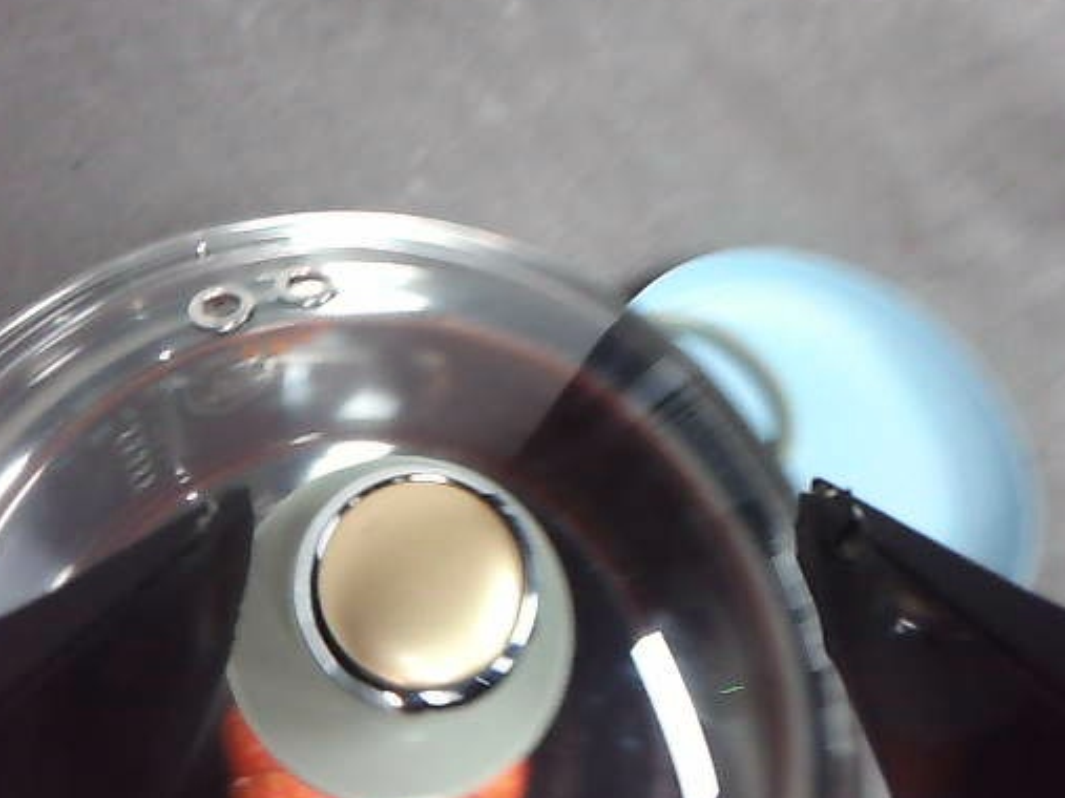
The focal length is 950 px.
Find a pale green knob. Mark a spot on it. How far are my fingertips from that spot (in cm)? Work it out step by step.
Where the fingertips would meet: pixel (527, 515), depth ~ 13.3 cm
Pale green knob: pixel (410, 624), depth ~ 17.5 cm
Forward = object depth - fingertip depth = 17.5 - 13.3 = 4.2 cm
Right of the fingertips ~ -2.2 cm
Down from the fingertips ~ 2.9 cm
Straight-line distance = sqrt(forward**2 + right**2 + down**2) = sqrt(4.2**2 + (-2.2)**2 + 2.9**2) = 5.6 cm
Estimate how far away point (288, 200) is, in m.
0.46
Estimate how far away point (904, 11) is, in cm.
66.0
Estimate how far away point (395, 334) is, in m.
0.29
